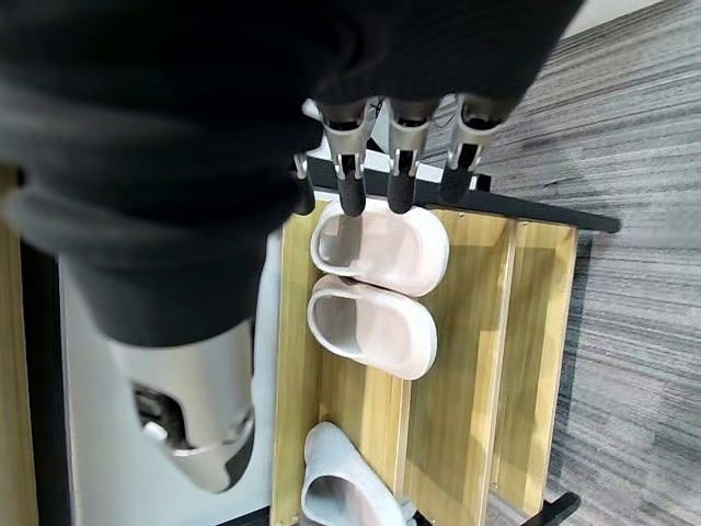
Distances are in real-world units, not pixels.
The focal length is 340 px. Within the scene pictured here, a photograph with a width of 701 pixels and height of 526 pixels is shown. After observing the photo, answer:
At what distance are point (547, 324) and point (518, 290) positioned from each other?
7.2 centimetres

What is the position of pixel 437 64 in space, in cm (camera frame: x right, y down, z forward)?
(1.9, -4.0, 6.3)

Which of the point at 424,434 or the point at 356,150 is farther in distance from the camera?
the point at 424,434

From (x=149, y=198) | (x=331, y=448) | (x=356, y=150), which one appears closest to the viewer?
(x=149, y=198)

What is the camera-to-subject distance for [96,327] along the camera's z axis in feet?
0.186

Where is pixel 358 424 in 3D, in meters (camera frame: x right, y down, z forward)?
(0.033, 0.196, 0.467)

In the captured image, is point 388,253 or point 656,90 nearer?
point 388,253

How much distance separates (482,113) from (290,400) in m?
0.519

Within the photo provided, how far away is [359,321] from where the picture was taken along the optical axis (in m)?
0.415

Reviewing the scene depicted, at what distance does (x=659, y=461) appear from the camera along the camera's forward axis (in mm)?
528

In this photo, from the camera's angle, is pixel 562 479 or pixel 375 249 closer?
pixel 375 249

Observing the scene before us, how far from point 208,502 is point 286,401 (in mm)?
192

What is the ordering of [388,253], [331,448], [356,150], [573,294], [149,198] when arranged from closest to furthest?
1. [149,198]
2. [356,150]
3. [388,253]
4. [331,448]
5. [573,294]

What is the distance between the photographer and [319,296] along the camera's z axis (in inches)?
16.26

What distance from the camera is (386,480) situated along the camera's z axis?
0.415 metres

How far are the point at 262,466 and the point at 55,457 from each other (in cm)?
28.4

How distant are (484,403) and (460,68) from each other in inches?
20.28

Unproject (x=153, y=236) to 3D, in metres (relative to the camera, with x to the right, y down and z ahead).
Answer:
(-0.024, -0.006, 0.046)

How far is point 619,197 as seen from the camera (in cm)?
57.9

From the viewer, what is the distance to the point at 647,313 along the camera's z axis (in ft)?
1.797

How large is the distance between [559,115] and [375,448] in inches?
27.11

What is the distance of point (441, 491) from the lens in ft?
1.772

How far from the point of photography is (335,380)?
51.8 cm
